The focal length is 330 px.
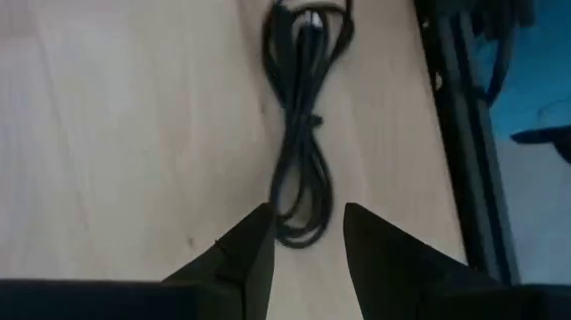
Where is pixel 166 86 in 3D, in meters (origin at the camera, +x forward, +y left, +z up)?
(0.175, 0.064, 0.040)

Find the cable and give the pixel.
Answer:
[300,110]

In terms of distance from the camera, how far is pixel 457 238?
0.202 metres

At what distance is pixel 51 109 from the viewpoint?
16.4 cm

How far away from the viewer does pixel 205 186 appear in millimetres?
177

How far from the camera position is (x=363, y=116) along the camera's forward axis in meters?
0.196

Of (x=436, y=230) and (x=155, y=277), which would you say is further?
(x=436, y=230)

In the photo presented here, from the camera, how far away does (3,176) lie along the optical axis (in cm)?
15.8

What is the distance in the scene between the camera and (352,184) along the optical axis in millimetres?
193

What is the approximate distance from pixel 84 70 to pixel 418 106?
18.9cm

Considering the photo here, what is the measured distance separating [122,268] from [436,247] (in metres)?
0.180

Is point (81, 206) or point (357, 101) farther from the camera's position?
point (357, 101)

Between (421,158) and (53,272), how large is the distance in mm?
212

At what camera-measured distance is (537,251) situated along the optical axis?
8.21 inches

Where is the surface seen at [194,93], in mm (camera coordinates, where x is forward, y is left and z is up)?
(178, 50, 36)

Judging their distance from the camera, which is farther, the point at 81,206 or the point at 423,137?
the point at 423,137

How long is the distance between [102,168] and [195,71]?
0.071 metres

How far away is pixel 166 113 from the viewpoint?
174 millimetres
